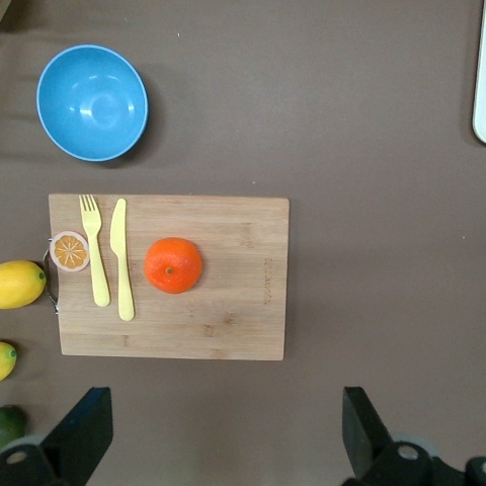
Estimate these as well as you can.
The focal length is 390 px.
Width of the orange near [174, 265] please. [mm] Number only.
75
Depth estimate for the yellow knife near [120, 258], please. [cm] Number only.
55.1
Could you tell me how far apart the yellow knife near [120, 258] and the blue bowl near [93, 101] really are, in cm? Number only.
21.3
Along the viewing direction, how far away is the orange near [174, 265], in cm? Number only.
49.7
